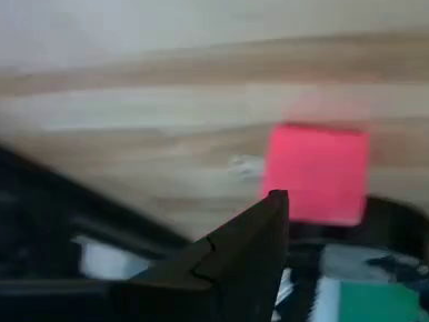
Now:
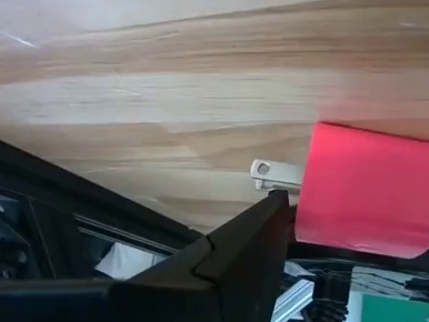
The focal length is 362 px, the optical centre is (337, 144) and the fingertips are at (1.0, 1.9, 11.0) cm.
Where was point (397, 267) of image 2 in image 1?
[353, 243]
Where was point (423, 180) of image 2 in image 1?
[356, 165]
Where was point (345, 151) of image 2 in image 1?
[298, 144]
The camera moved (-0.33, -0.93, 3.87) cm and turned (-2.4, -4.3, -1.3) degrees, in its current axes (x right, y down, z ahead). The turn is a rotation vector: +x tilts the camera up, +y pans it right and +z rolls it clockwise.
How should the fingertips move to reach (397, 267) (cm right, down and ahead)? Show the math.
Match in image 1: (353, 243)
Lens distortion: small
Without the rotation = (353, 243) rotated by (2.4, 4.3, 1.3) degrees = (378, 228)
Disparity in y = 228 - 267 = -39 px
Pixels from centre = 228 - 144 = 84 px
Depth = (focal length × move down - pixels from centre × move ahead) / disparity = (362 × (-0.93) - 84 × 3.87) / (-39) = (-336.66 - 325.08) / (-39) = -661.74 / (-39) = 17.0 cm
Right of the camera = (x - centre x) × depth / focal length = (397 - 337) × 17.0 / 362 = 2.8 cm
Down from the camera = (y - centre y) × depth / focal length = (267 - 144) × 17.0 / 362 = 5.8 cm
From the fingertips = (right, down, depth) - fingertips = (2.8, 5.8, 17.0) - (1.0, 1.9, 11.0) = (1.8, 3.9, 6.0) cm
Between the fingers? no
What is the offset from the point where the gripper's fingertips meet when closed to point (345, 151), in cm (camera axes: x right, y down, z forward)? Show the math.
Match in image 1: (298, 144)
Lens distortion: small
Without the rotation = (298, 144) rotated by (2.4, 4.3, 1.3) degrees = (325, 128)
Disparity in y = 128 - 151 = -23 px
Pixels from centre = 128 - 144 = -16 px
Depth = (focal length × move down - pixels from centre × move ahead) / disparity = (362 × (-0.93) - (-16) × 3.87) / (-23) = (-336.66 - (-61.92)) / (-23) = -274.74 / (-23) = 11.9 cm
Right of the camera = (x - centre x) × depth / focal length = (345 - 337) × 11.9 / 362 = 0.3 cm
Down from the camera = (y - centre y) × depth / focal length = (151 - 144) × 11.9 / 362 = 0.2 cm
From the fingertips = (right, down, depth) - fingertips = (0.3, 0.2, 11.9) - (1.0, 1.9, 11.0) = (-0.7, -1.7, 0.9) cm
Between the fingers? no
